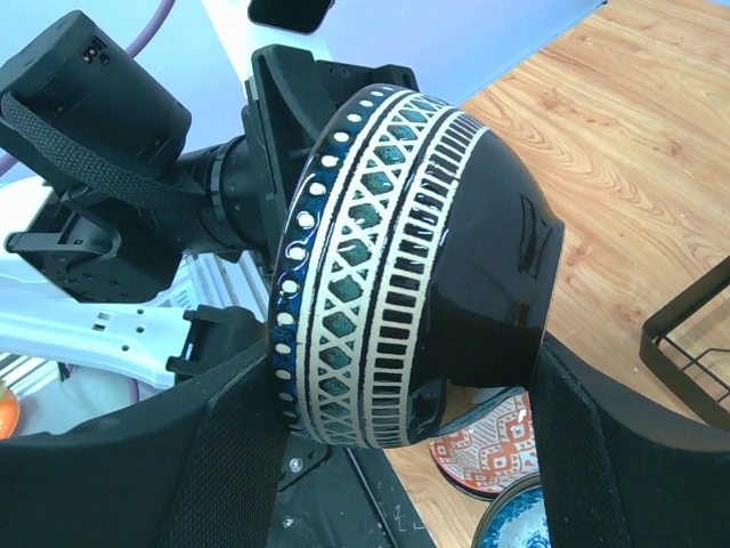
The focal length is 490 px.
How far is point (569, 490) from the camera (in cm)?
9.4
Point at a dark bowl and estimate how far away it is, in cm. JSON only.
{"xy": [422, 240], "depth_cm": 10.7}
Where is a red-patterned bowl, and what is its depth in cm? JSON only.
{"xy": [483, 456], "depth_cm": 40.5}
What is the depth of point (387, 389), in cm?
11.0
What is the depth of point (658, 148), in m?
0.578
